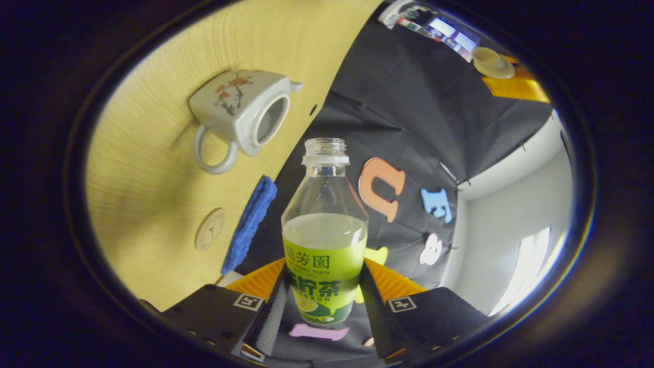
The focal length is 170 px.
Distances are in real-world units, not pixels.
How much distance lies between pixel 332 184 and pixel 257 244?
1.898 feet

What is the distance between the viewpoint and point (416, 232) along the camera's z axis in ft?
2.933

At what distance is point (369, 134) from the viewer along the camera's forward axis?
0.892m

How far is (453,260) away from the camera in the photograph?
112.8 cm

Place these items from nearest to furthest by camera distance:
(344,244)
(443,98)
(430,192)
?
(344,244) < (443,98) < (430,192)

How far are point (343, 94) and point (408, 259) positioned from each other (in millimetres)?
1170

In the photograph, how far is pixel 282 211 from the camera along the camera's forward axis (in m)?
0.625

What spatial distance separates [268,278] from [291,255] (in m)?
0.029

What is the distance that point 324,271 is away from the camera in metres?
0.092

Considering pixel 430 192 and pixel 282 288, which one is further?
pixel 430 192

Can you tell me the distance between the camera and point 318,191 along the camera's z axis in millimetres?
102

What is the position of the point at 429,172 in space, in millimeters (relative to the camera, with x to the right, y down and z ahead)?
(777, -138, 1087)

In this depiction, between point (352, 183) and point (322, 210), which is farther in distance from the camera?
point (352, 183)

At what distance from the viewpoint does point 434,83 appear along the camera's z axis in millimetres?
686

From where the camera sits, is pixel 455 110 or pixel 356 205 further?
pixel 455 110

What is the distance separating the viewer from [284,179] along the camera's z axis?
2.194ft

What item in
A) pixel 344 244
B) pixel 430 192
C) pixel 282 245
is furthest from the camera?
pixel 430 192

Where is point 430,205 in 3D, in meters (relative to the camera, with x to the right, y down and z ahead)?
(0.737, 0.138, 1.024)

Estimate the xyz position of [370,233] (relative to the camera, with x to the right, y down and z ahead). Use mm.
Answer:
(204, 246, 753)

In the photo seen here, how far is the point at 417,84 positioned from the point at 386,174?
2.213 ft

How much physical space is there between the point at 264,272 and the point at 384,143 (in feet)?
3.224

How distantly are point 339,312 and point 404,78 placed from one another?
107.4 centimetres

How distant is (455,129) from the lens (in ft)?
2.737
